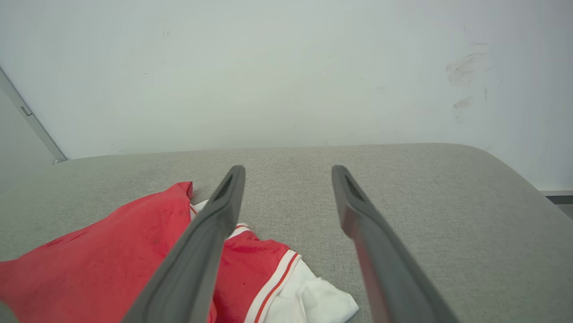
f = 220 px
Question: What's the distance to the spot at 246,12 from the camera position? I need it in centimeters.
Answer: 50.4 centimeters

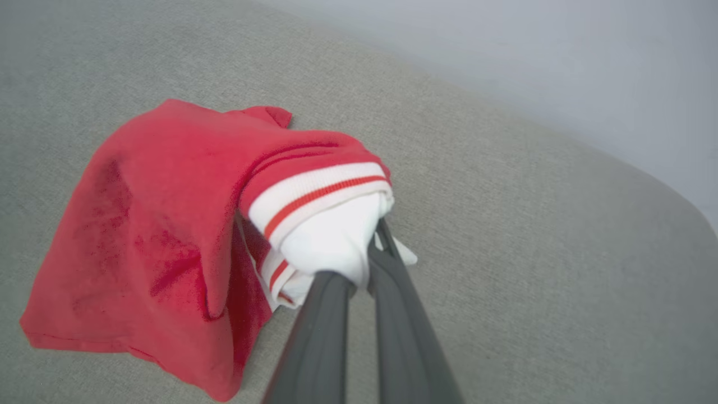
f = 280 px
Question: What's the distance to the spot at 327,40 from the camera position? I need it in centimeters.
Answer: 34.4 centimeters

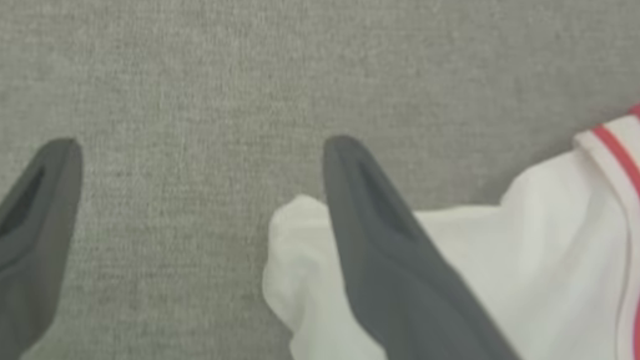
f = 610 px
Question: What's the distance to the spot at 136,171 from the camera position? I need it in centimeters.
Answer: 17.7 centimeters

